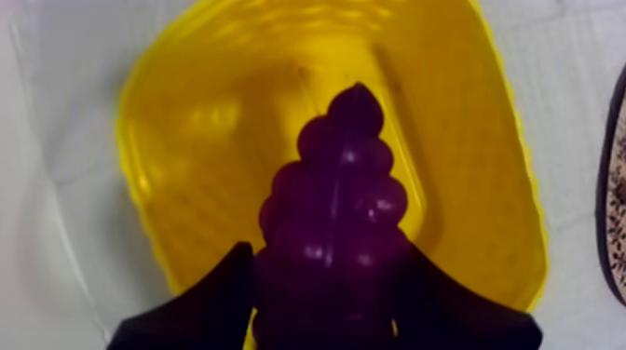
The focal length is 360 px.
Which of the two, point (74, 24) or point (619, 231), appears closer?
point (619, 231)

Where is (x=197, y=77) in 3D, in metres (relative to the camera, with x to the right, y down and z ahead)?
(-0.074, -0.064, 0.217)

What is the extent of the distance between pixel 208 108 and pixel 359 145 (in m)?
0.170

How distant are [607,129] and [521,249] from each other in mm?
180

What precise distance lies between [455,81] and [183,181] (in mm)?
171

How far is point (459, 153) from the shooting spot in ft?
0.680

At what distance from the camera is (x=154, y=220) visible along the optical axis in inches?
7.03

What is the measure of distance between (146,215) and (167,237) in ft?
0.064

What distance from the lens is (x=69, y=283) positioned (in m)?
0.325

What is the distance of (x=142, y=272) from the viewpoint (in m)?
0.316

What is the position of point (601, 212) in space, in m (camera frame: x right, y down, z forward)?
(0.260, 0.031, 0.246)

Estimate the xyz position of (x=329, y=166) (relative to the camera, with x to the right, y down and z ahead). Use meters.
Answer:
(0.005, -0.004, 0.110)

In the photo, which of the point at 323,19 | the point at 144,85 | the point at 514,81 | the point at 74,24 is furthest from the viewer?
the point at 74,24

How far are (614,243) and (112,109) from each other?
18.84 inches

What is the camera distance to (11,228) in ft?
0.886

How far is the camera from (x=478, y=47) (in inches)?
5.74

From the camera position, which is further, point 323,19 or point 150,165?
point 323,19

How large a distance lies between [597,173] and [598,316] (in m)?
0.155

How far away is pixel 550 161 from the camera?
248 millimetres

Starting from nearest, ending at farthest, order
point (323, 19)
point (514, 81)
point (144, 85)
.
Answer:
point (144, 85)
point (323, 19)
point (514, 81)

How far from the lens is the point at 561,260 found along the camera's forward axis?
26.0cm

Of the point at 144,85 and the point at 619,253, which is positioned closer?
the point at 144,85

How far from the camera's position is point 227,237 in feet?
0.791
